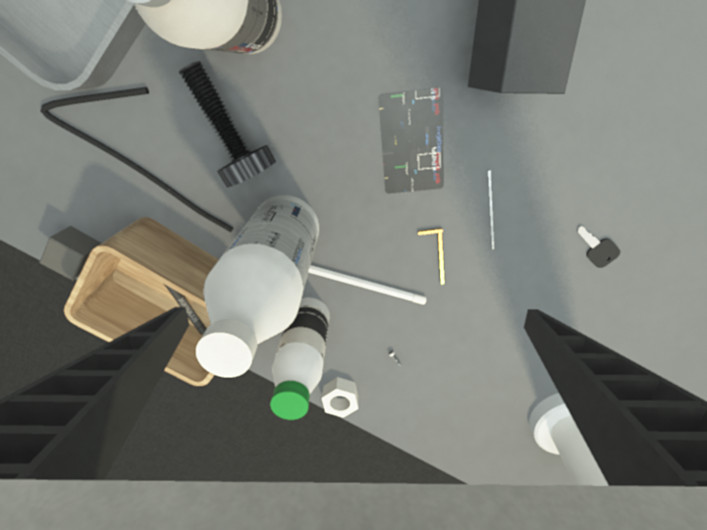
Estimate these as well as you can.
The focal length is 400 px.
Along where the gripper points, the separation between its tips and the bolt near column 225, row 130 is 0.24 m.
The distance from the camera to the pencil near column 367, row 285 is 0.41 m.
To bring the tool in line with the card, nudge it right.
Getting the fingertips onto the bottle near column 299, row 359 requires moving 0.05 m to the left, 0.15 m down and 0.17 m forward.
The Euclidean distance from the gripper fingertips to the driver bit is 0.29 m.
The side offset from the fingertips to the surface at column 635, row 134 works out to 0.24 m to the right.
